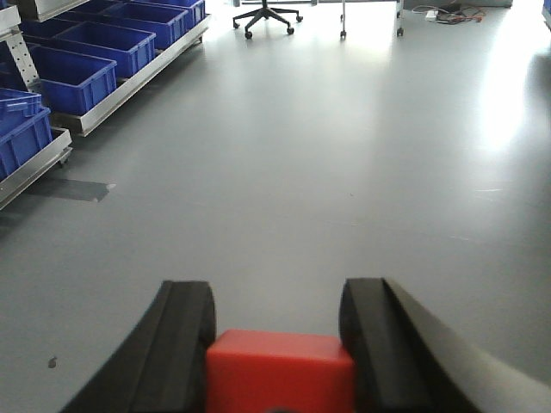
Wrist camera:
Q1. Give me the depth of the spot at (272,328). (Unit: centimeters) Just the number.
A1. 126

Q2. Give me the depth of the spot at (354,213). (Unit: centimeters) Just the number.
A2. 165

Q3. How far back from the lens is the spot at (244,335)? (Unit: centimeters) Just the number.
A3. 11

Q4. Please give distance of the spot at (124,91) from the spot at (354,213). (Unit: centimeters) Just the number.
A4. 148

